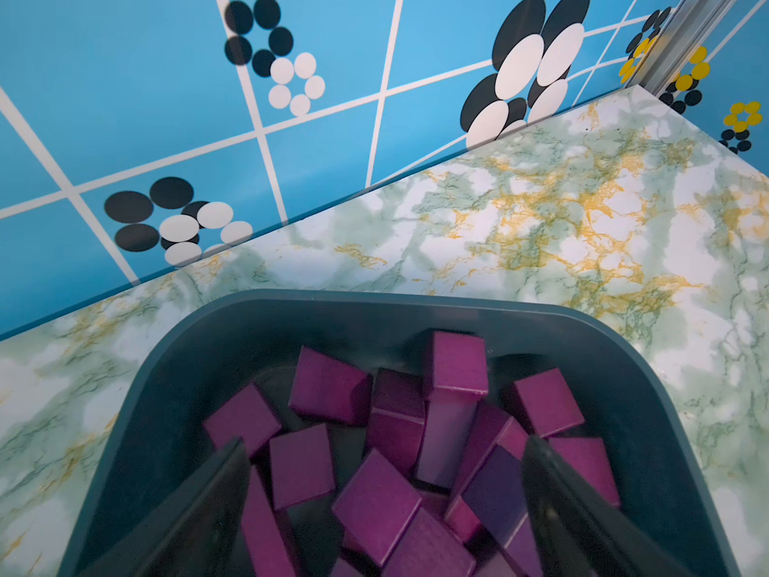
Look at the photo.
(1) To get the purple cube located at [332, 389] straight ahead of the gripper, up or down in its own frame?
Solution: down
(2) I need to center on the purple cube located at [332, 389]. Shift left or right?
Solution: left
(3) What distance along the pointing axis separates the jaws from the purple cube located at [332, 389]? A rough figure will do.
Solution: about 7cm
